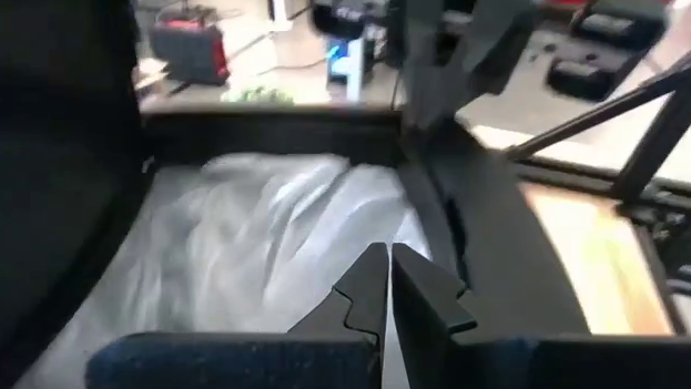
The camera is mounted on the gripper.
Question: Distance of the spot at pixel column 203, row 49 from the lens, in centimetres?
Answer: 245.9 cm

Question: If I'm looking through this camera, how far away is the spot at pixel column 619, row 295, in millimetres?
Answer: 486 mm

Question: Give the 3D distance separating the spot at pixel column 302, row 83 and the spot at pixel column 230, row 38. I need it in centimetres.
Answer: 109.6 cm

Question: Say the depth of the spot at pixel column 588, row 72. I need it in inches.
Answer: 7.6 in

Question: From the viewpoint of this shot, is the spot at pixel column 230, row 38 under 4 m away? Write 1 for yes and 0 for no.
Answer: 1

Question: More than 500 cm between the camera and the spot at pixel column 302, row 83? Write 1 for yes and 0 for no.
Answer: 0

